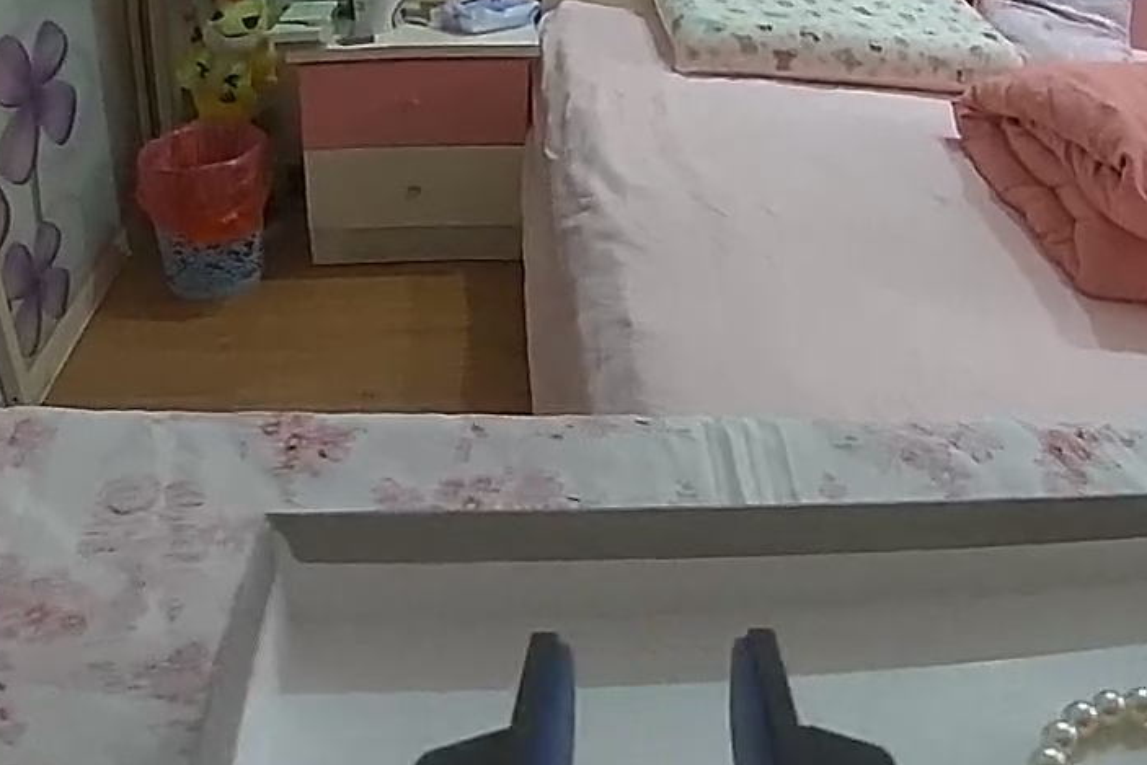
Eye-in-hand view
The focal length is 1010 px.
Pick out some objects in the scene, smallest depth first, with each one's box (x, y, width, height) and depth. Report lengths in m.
red trash bin: [135, 121, 136, 181]; 1.651 m
pink white nightstand: [295, 26, 245, 237]; 1.769 m

